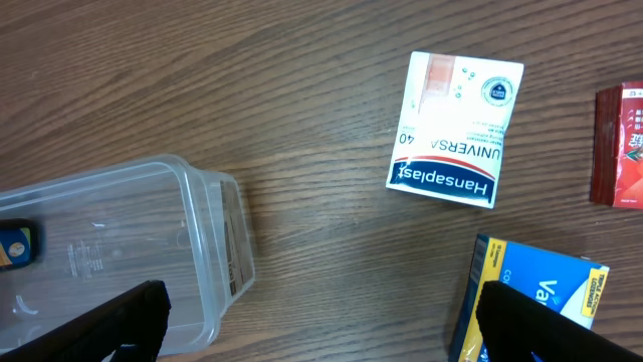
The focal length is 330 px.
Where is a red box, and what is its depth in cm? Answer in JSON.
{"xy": [617, 179], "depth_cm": 22.7}
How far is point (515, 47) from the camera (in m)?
0.265
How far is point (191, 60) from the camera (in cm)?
32.4
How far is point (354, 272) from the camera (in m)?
0.292
